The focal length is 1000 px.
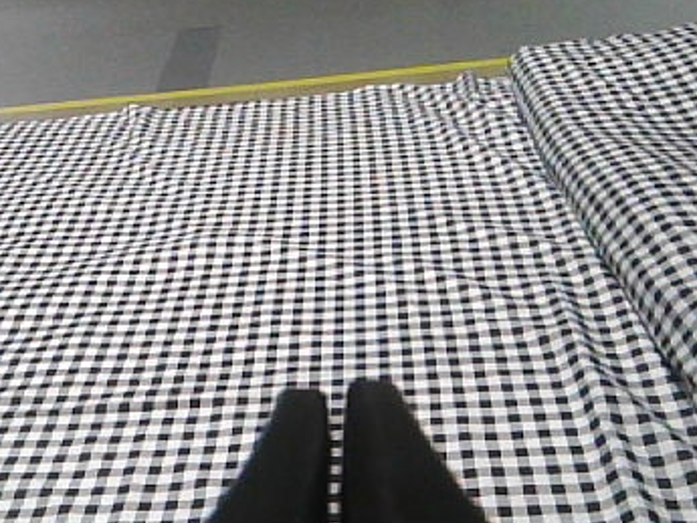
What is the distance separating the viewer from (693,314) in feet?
2.69

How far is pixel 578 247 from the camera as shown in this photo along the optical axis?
1.03 m

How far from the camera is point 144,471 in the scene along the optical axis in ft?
2.63

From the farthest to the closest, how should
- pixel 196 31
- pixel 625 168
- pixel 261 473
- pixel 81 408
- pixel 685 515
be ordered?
1. pixel 196 31
2. pixel 625 168
3. pixel 81 408
4. pixel 685 515
5. pixel 261 473

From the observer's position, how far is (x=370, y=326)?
37.67 inches

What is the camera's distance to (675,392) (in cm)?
81.5

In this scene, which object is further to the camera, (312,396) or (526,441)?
(526,441)

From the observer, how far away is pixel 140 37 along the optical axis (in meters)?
3.75

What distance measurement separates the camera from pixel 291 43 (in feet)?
11.37

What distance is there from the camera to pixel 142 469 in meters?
0.81

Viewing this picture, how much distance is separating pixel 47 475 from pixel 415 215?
51.3 centimetres

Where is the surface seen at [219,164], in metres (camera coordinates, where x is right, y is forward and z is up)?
(-0.174, 1.339, 0.130)

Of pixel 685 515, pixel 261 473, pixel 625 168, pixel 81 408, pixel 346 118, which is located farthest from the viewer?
pixel 346 118

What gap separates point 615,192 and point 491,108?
1.344 feet

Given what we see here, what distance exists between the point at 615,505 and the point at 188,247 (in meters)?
0.58

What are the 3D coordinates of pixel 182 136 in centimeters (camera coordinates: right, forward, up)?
(-24.1, 144.6, 18.2)

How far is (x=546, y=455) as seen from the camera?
77.5 cm

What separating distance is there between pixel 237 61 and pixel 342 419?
3.36m

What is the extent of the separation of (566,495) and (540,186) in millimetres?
506

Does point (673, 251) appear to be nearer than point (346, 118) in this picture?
Yes

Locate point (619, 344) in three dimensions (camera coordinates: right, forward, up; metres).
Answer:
(0.236, 0.886, -0.072)

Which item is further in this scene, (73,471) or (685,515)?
(73,471)

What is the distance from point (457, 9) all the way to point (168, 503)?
3106 millimetres
